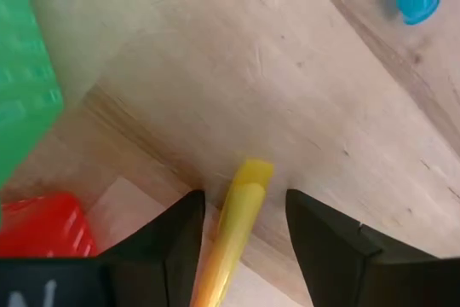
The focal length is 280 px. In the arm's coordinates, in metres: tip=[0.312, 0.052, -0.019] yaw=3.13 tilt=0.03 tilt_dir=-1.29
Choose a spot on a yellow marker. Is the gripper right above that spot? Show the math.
Yellow marker: pixel (237, 217)
Spot straight below the gripper: (246, 204)
Error right in the image: about -0.004 m
Error up in the image: about -0.002 m
Image right, in the arm's axes = (cos(yaw), sin(yaw)) = (cos(3.13), sin(3.13)) = (-1.000, 0.012)
Image up, in the arm's axes = (-sin(yaw), cos(yaw)) = (-0.012, -1.000)
Move = error right * image right + error up * image up = -0.004 * (-1.000, 0.012) + (-0.002) * (-0.012, -1.000) = (0.004, 0.002) m
New position = tip + move = (0.312, 0.052) + (0.004, 0.002) = (0.316, 0.054) m
Length of the move = sqrt(0.004^2 + 0.002^2) = 0.004 m
Lined up (within 0.02 m)? 0.004 < 0.02, so yes
